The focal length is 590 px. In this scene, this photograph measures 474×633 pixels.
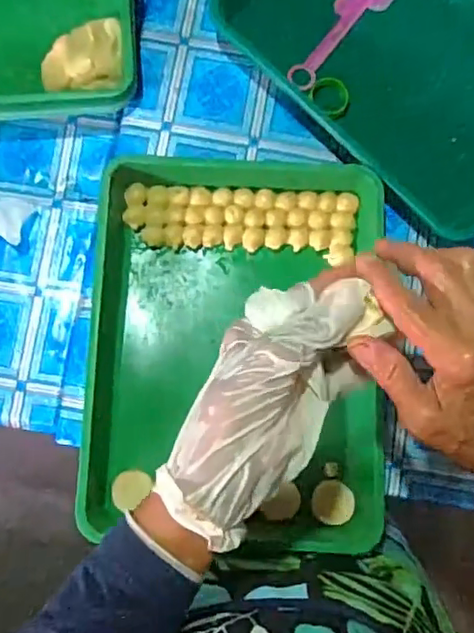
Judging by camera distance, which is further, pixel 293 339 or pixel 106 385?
pixel 106 385

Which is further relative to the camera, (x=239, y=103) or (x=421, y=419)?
(x=239, y=103)

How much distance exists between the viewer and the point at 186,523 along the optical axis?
0.326 m

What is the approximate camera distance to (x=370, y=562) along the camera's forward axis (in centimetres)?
55.2

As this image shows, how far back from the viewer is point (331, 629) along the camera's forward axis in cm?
39.6

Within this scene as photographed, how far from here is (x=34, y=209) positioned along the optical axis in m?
0.631

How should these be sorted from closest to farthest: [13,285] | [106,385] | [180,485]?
1. [180,485]
2. [106,385]
3. [13,285]

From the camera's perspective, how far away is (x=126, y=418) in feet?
1.868

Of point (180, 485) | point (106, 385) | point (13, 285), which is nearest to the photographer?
point (180, 485)

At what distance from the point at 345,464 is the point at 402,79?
1.368ft

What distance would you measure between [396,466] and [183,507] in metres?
0.312

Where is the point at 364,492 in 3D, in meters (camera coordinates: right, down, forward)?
(0.117, 0.161, 0.547)

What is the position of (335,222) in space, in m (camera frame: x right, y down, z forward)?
(0.100, -0.096, 0.598)

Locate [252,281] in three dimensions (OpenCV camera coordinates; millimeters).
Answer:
(16, -36, 606)

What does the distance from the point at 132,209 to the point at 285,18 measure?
29.5 cm

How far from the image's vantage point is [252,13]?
25.38 inches

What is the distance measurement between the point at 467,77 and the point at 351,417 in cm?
39.4

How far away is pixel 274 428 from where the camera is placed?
0.344 m

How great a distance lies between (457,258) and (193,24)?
0.431 metres

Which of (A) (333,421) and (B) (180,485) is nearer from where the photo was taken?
(B) (180,485)

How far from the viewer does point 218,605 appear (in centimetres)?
42.2

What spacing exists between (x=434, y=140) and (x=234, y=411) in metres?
0.453

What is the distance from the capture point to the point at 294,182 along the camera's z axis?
1.950 ft
